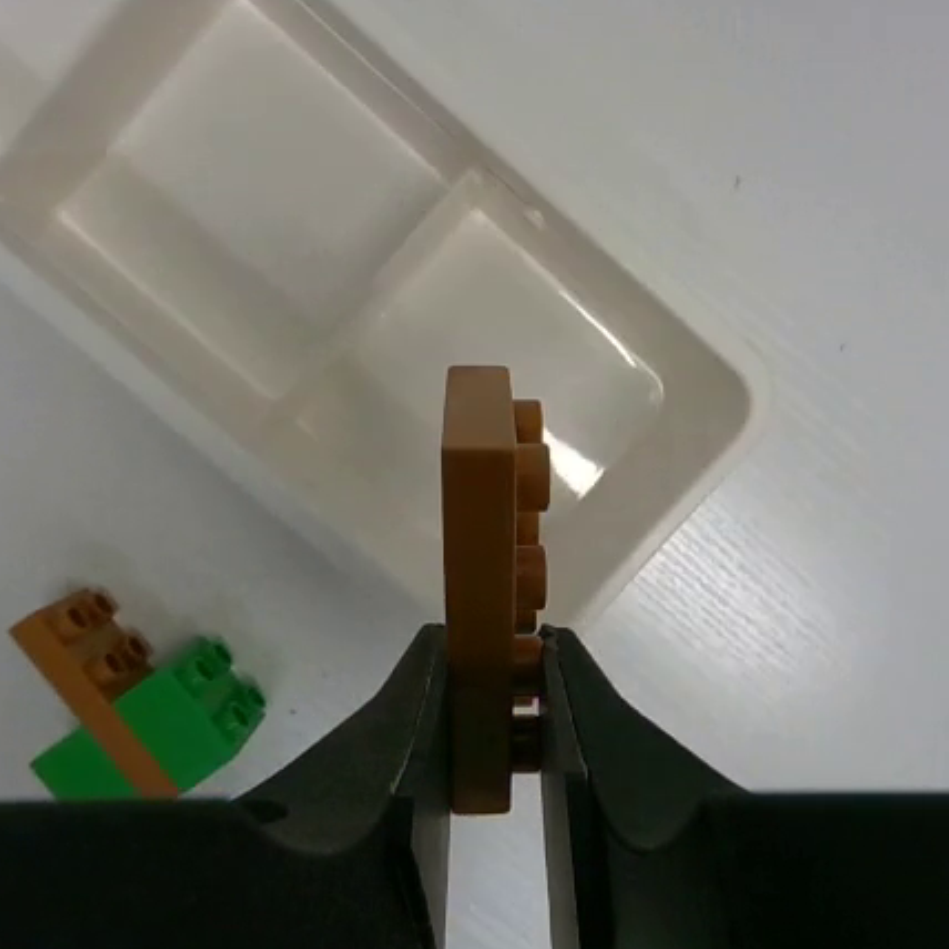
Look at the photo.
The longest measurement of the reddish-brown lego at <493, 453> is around seven centimetres.
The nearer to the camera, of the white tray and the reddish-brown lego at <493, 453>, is the reddish-brown lego.
